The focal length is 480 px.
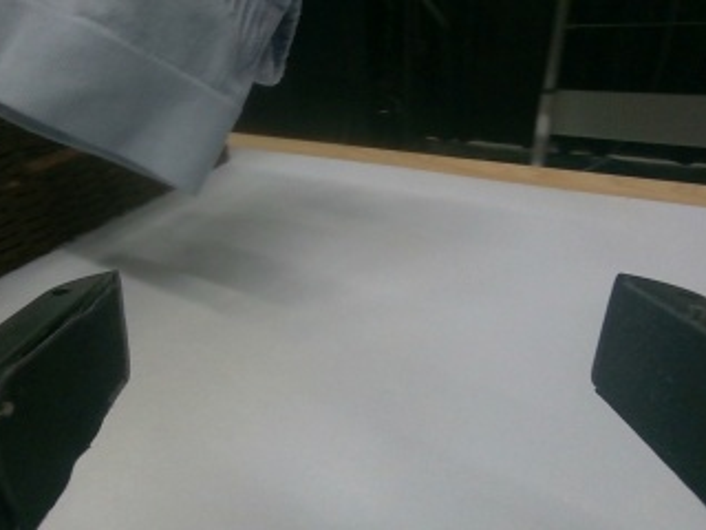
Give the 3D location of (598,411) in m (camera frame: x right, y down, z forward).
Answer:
(0.114, 0.069, 0.234)

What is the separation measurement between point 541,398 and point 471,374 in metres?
0.035

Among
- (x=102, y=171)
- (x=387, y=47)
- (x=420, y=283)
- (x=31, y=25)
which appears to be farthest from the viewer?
(x=387, y=47)

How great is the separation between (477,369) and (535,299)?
76mm

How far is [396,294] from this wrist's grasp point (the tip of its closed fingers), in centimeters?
20.9

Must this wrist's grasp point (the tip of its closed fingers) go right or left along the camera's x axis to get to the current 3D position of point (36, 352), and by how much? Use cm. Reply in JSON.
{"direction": "left", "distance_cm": 4.1}

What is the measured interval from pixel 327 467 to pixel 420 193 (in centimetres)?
29.5

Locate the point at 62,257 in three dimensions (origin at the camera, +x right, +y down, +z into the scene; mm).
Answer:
(-247, -7, 387)

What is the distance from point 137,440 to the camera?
0.228 meters

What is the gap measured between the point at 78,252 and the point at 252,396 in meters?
0.243

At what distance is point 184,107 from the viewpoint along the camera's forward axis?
0.816ft

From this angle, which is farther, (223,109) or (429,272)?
(429,272)

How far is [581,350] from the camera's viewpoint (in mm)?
269

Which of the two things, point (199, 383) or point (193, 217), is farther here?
point (193, 217)

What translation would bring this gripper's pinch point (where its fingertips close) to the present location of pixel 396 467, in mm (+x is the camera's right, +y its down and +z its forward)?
(20, 82, 101)

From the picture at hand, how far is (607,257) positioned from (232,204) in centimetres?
31.6

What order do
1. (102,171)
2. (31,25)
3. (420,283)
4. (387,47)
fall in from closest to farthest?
1. (31,25)
2. (420,283)
3. (102,171)
4. (387,47)

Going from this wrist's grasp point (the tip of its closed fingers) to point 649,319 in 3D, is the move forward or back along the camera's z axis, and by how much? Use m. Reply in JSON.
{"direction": "back", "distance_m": 0.033}

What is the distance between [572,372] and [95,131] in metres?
0.274

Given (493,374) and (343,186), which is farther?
(343,186)

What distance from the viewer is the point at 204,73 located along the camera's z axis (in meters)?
0.249

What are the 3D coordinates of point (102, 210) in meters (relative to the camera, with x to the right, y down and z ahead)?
(-0.235, -0.051, 0.429)

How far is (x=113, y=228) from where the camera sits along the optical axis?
427 millimetres

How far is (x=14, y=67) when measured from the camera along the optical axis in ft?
0.725

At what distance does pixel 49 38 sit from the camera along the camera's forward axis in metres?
0.221

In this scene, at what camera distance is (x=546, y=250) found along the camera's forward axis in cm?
35.7

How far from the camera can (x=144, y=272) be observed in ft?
1.182
